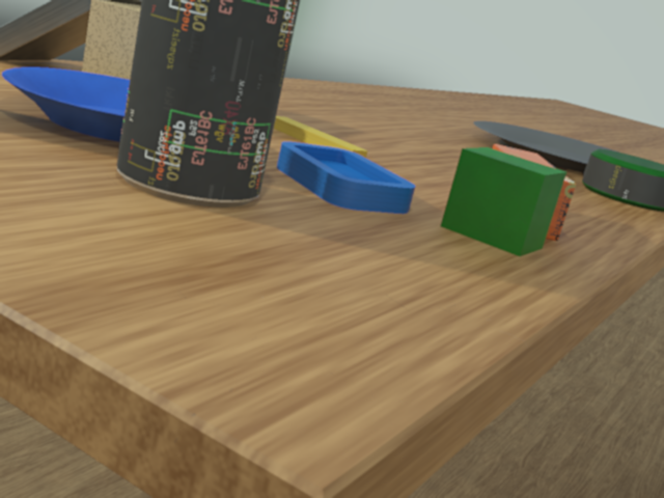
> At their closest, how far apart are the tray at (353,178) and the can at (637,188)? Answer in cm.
27.7
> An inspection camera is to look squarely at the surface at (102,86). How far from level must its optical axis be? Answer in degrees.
58
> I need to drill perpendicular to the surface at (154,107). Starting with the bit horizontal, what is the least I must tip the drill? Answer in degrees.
0
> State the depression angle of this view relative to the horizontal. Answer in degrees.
17
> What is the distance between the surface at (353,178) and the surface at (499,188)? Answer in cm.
8.1
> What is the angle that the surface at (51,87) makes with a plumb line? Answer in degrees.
58
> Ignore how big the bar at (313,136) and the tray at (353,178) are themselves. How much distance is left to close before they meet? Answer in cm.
4.7
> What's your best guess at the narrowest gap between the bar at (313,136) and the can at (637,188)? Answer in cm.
23.6
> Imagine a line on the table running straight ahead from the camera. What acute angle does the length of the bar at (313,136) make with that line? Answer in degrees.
46
